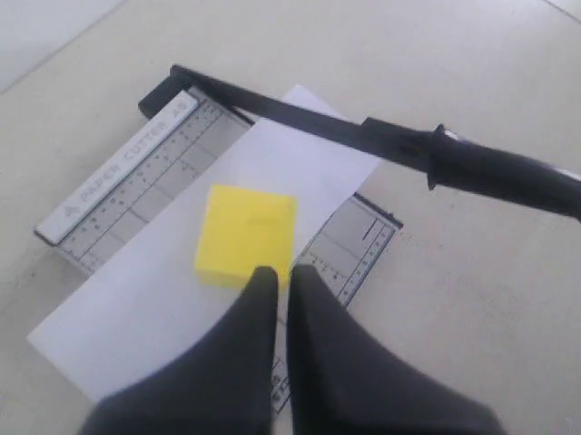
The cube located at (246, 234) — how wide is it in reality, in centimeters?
6.1 cm.
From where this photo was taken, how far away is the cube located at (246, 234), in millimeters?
294 mm.
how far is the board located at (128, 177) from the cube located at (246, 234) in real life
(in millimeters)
119 mm.
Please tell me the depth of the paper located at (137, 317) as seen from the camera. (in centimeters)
31.3 cm.
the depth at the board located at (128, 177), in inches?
13.8 in.
